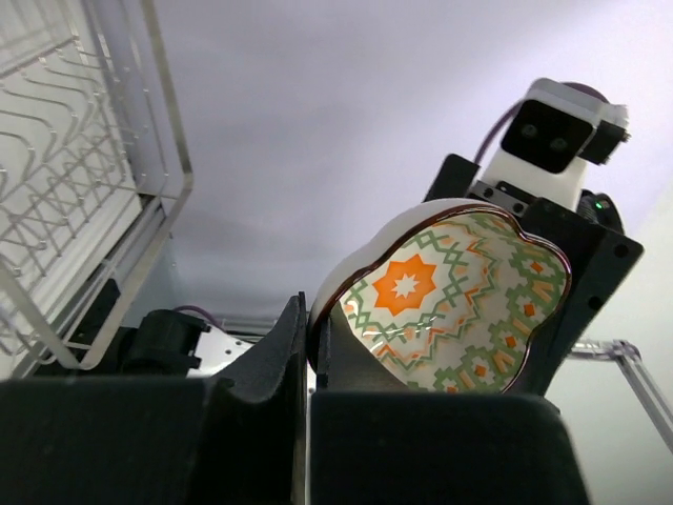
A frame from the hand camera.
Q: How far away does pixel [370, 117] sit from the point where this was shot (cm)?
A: 59.9
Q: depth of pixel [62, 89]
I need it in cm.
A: 45.3
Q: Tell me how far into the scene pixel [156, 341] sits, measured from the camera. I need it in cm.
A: 46.1
